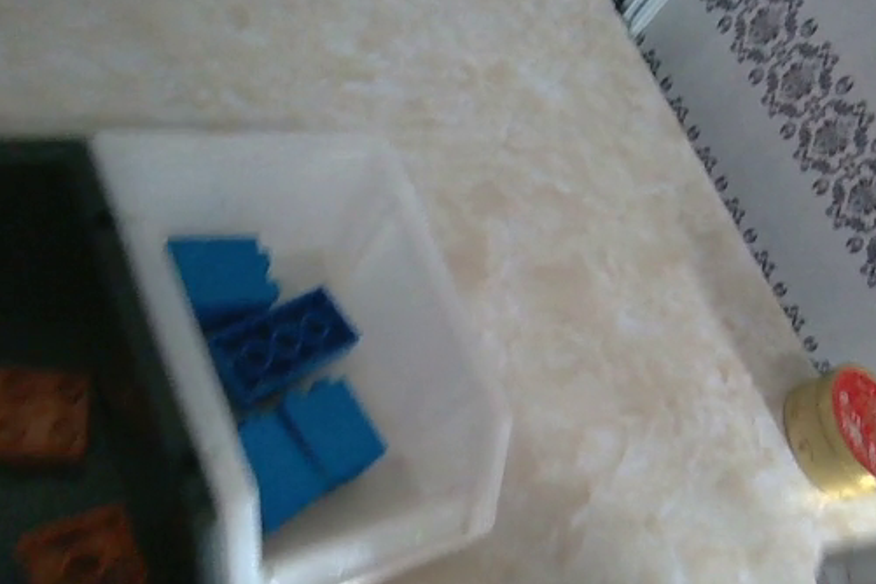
Query: Which of these is tinier in real life, the white bin at (331, 200) or the blue brick at (326, 418)?
Result: blue brick
Query: In the image, to move the blue brick at (326, 418) to the blue lego at (221, 270), is the direction down or up?
Result: up
Query: To bring the white bin at (331, 200) over to the blue brick at (326, 418), does the robot need to move it down or up in the image?
Result: down
